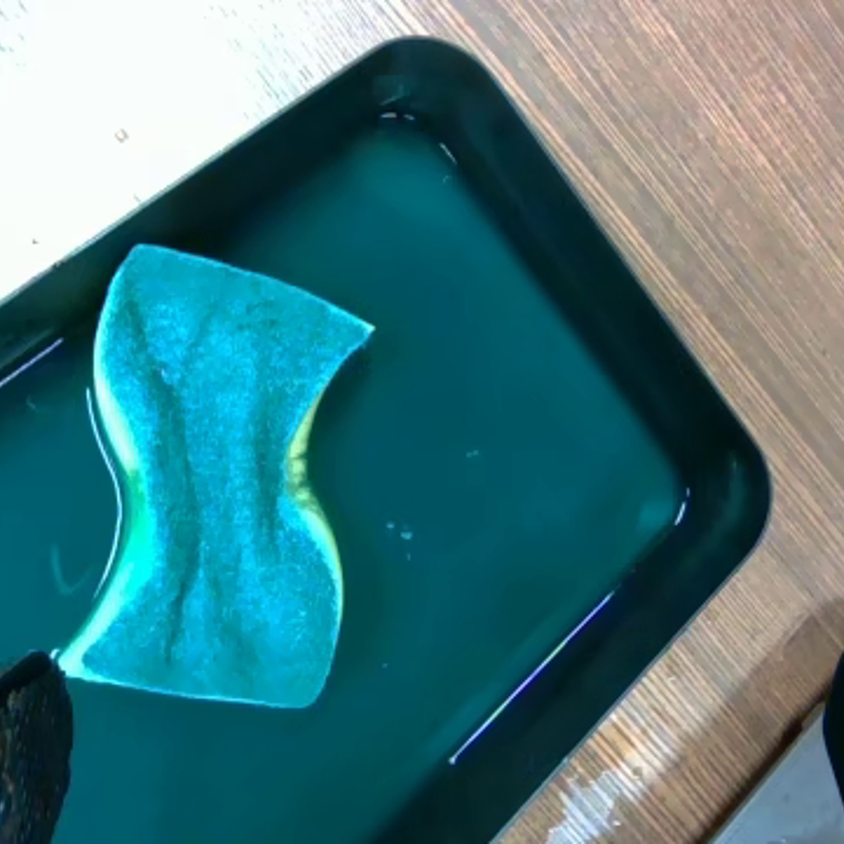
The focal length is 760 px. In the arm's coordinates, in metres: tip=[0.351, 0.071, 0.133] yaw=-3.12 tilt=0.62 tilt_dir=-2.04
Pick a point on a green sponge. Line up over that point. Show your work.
Green sponge: pixel (216, 502)
Spot straight below the gripper: (310, 584)
Error right in the image ≈ -0.024 m
Error up in the image ≈ 0.021 m
Image right, in the arm's axes = (cos(yaw), sin(yaw)) = (cos(-3.12), sin(-3.12)) = (-1.000, -0.022)
Image up, in the arm's axes = (-sin(yaw), cos(yaw)) = (0.022, -1.000)
Move = error right × image right + error up × image up = -0.024 × (-1.000, -0.022) + 0.021 × (0.022, -1.000) = (0.024, -0.020) m
Goal = tip + move = (0.351, 0.071) + (0.024, -0.020) = (0.375, 0.051) m
Length of the move = √(0.024² + (-0.020)²) = 0.031 m
Lined up before the move (within 0.02 m)? 0.031 ≥ 0.02, so no
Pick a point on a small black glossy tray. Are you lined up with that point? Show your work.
Small black glossy tray: pixel (589, 495)
Spot straight below the gripper: (310, 584)
Error right in the image ≈ 0.101 m
Error up in the image ≈ 0.023 m
Image right, in the arm's axes = (cos(yaw), sin(yaw)) = (cos(-3.12), sin(-3.12)) = (-1.000, -0.022)
Image up, in the arm's axes = (-sin(yaw), cos(yaw)) = (0.022, -1.000)
Move = error right × image right + error up × image up = 0.101 × (-1.000, -0.022) + 0.023 × (0.022, -1.000) = (-0.100, -0.025) m
Goal = tip + move = (0.351, 0.071) + (-0.100, -0.025) = (0.251, 0.046) m
Length of the move = √((-0.100)² + (-0.025)²) = 0.103 m
Lined up (within 0.02 m)? 0.103 ≥ 0.02, so no
